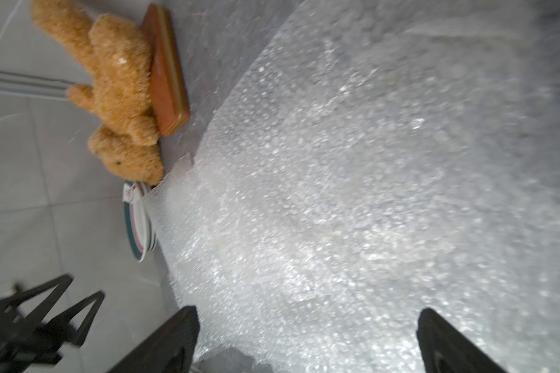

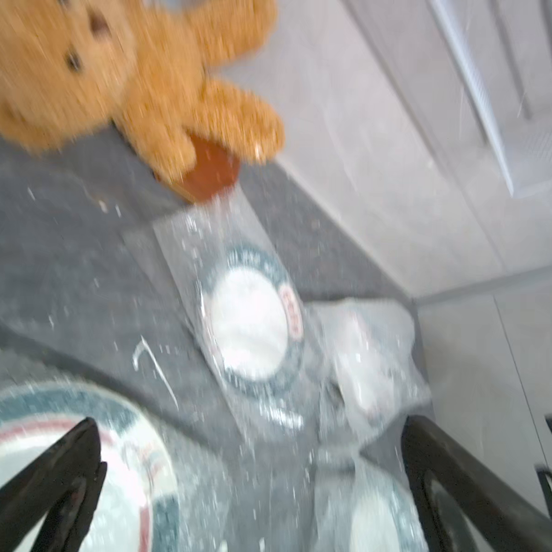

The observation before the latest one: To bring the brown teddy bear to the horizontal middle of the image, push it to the right.
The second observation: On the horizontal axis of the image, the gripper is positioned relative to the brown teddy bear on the right.
